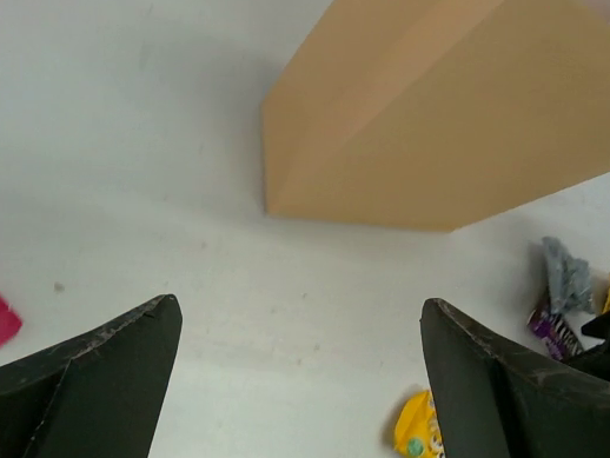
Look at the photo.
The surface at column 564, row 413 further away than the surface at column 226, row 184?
no
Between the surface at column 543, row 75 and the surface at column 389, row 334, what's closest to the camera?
the surface at column 543, row 75
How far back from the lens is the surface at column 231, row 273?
37.1 centimeters
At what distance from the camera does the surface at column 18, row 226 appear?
31.6 centimeters
